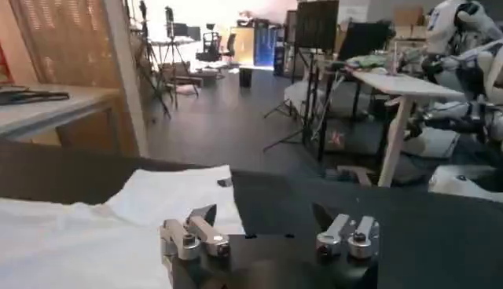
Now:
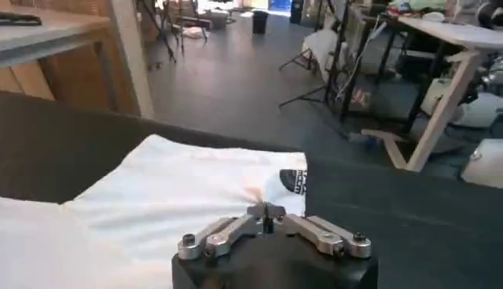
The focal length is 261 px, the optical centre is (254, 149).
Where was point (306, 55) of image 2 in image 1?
[288, 103]
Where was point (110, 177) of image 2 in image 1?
[133, 186]
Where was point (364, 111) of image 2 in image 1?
[340, 150]
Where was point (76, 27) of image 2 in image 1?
[95, 98]
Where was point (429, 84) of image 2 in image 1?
[389, 123]
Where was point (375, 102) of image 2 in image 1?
[350, 141]
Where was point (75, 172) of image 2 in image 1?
[114, 185]
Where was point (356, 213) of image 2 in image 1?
[264, 196]
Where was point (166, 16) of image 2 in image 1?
[161, 78]
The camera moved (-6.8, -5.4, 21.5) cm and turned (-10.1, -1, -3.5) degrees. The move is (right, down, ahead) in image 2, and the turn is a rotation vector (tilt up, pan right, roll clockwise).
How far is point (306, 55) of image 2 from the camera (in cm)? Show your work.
Same point in image 1: (288, 103)
Lens distortion: small
Without the rotation = (288, 103) rotated by (10.1, 1, 3.5) degrees = (299, 56)
Disparity in x = 299 - 306 = -7 px, too small to triangulate
Depth: about 330.4 cm
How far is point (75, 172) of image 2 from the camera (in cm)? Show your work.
Same point in image 1: (114, 185)
Lens distortion: small
Without the rotation = (114, 185) rotated by (10.1, 1, 3.5) degrees = (120, 130)
Disparity in x = 120 - 75 = 45 px
Pixels from centre = 120 - 254 = -134 px
Depth = (focal length * move right - pixels from centre * move ahead) / disparity = (261 * (-6.8) - (-134) * 21.5) / 45 = (-1774.8 - (-2881)) / 45 = 1106.2 / 45 = 24.6 cm
